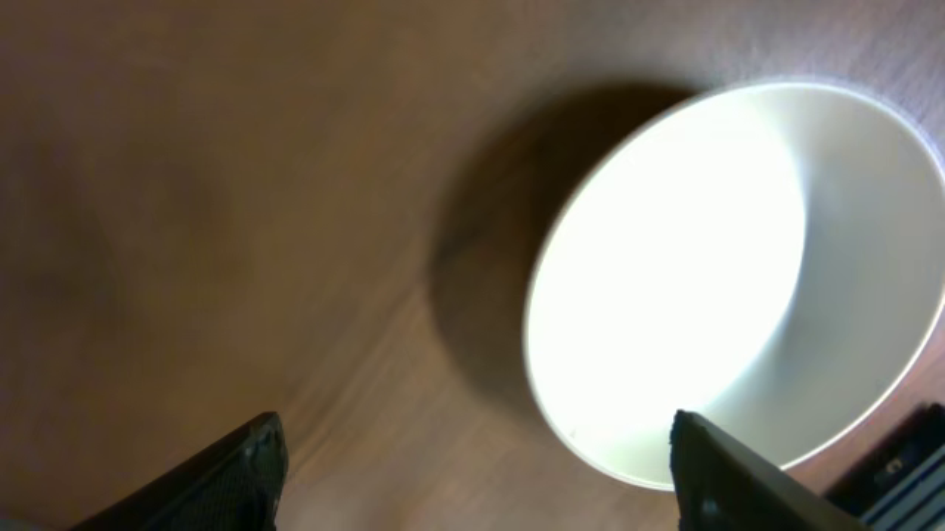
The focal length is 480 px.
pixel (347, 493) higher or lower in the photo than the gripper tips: lower
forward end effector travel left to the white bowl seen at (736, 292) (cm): 17.9
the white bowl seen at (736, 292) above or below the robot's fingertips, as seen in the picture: above
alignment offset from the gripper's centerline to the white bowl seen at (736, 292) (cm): right 15.7 and down 6.1
